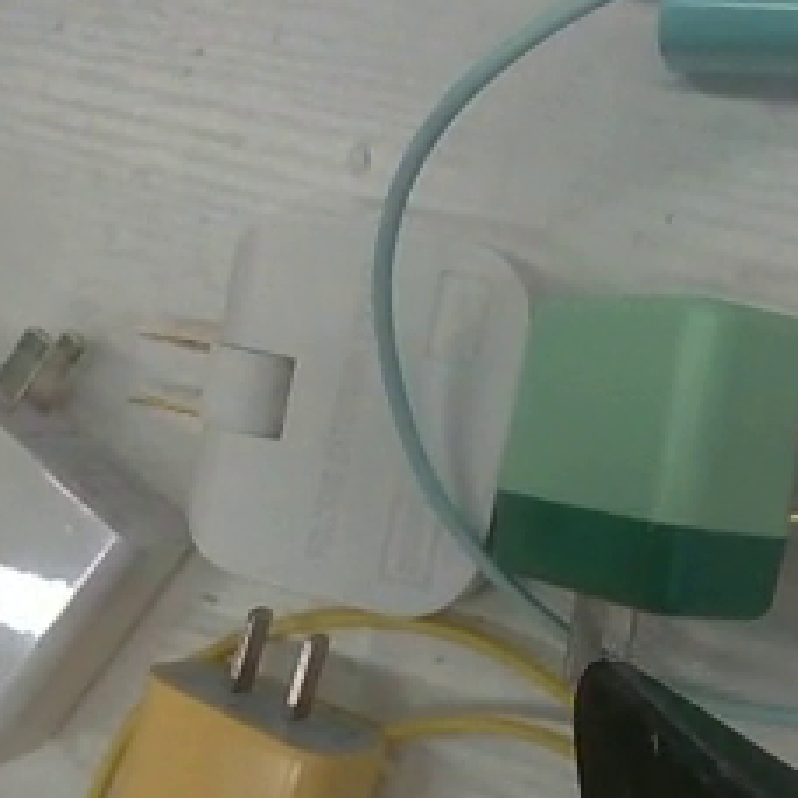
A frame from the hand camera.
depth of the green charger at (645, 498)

Approximately 20 cm.

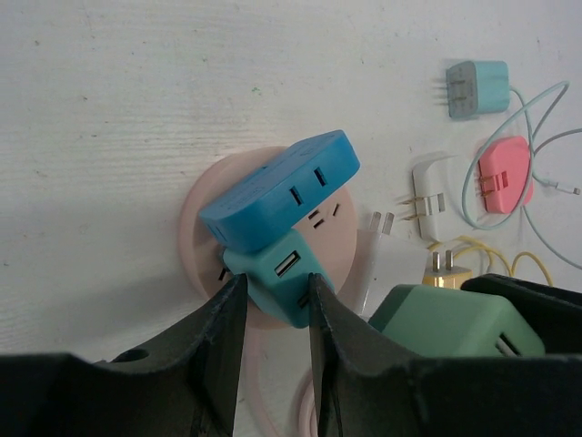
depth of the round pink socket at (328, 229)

Approximately 21 cm.

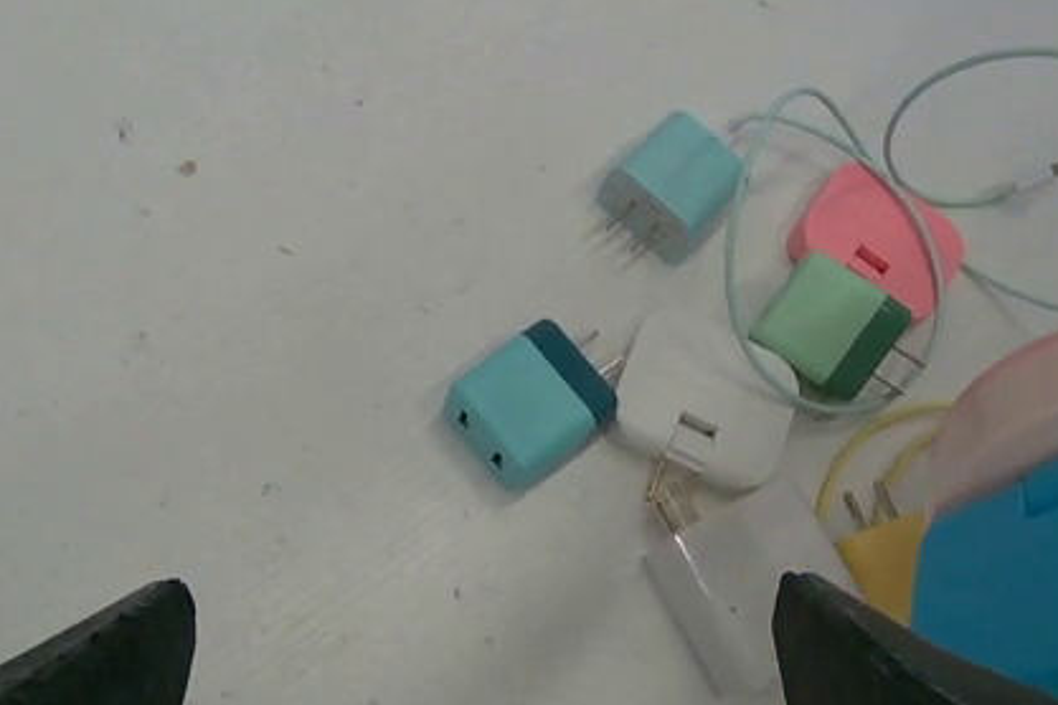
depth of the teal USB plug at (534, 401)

Approximately 33 cm.

